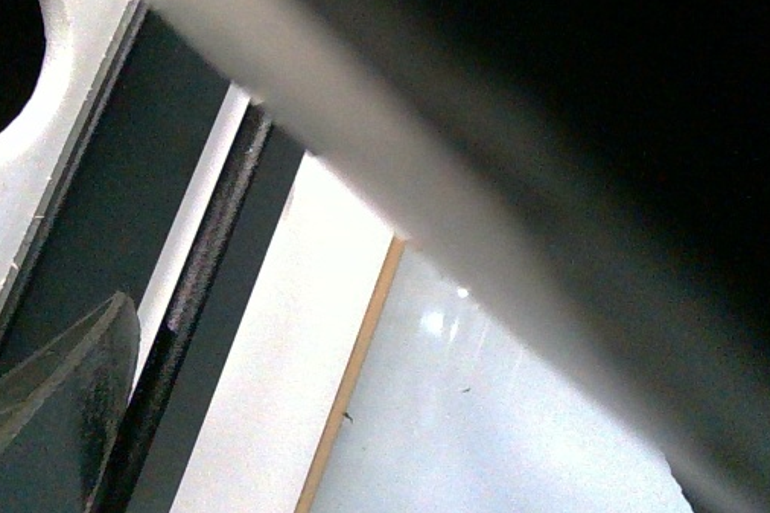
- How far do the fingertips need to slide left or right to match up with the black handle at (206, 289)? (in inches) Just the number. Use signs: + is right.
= -1.0
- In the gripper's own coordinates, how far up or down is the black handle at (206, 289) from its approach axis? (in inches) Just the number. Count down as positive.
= -0.5
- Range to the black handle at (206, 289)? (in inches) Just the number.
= 3.5
